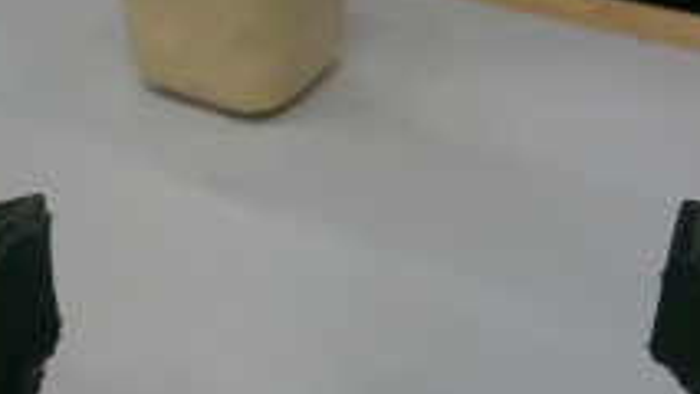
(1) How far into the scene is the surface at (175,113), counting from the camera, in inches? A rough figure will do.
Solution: Depth: 12in.
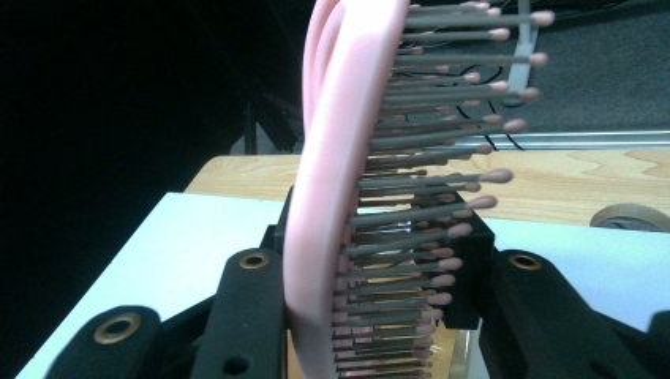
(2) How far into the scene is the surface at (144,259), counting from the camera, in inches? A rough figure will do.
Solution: Depth: 17in.
